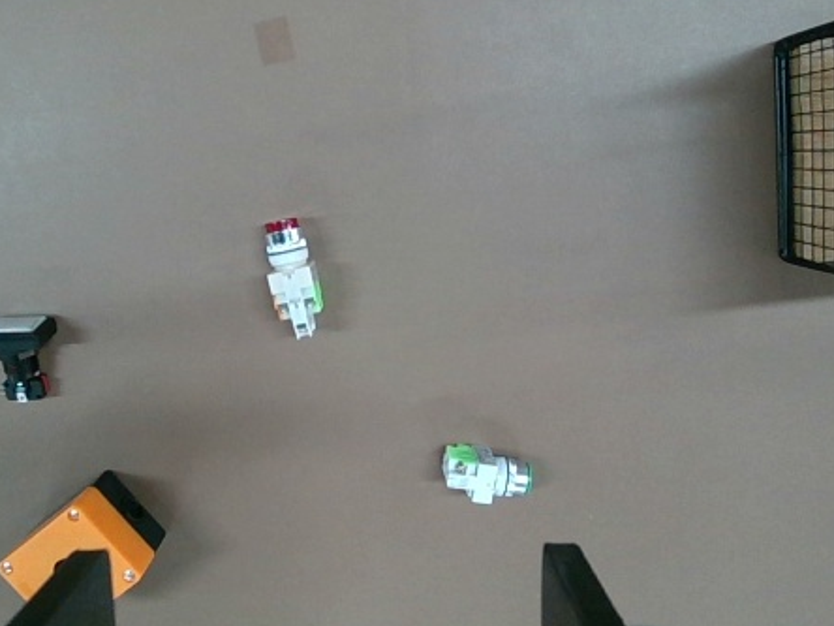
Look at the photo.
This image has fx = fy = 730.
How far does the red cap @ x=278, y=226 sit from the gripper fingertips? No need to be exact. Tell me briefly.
The gap from the gripper tips to the red cap @ x=278, y=226 is around 37 cm.

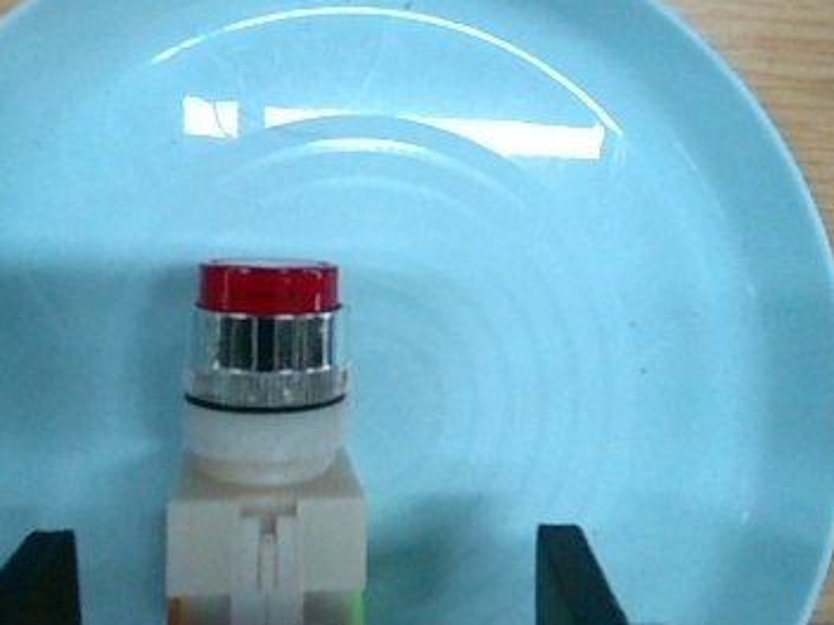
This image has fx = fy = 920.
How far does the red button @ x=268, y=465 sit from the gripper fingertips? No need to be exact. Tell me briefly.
The gap from the gripper tips to the red button @ x=268, y=465 is around 3 cm.

